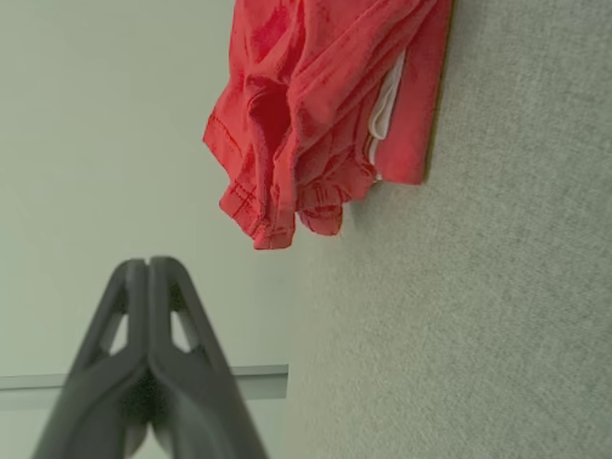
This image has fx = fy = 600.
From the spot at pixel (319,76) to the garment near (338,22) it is 0.8 inches.
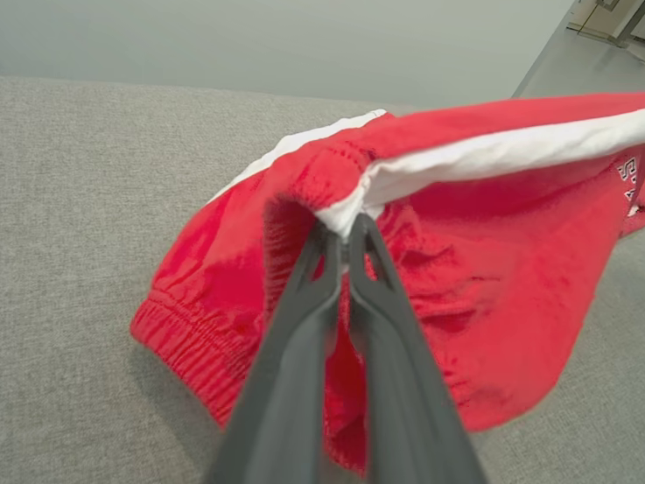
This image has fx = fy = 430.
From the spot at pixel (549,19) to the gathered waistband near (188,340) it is 34.9 inches.
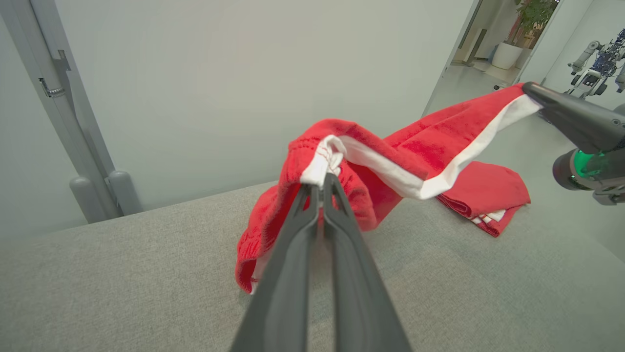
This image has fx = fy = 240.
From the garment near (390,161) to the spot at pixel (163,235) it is 11.0 inches.
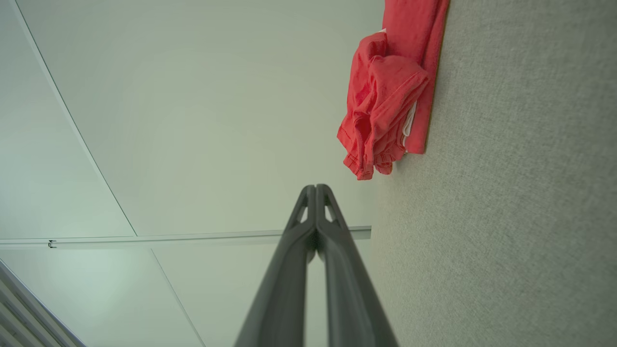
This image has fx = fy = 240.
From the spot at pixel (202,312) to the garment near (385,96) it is 51.3 inches.
